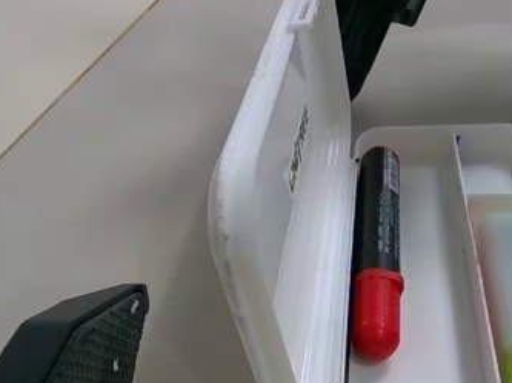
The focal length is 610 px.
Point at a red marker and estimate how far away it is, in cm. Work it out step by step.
Pixel: (380, 283)
Edges: (354, 253), (398, 255)
Apparent size = sqrt((398 - 354)**2 + (255 - 253)**2) = 44 px
Physical size ~ 1.6 cm
Distance = focal length * physical size / apparent size = 610 * 1.6 / 44 = 22.2 cm
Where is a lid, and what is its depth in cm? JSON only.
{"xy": [271, 289], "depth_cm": 12.3}
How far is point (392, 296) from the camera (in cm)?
20.4
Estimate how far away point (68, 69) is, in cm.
42.1
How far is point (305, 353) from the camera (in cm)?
15.6
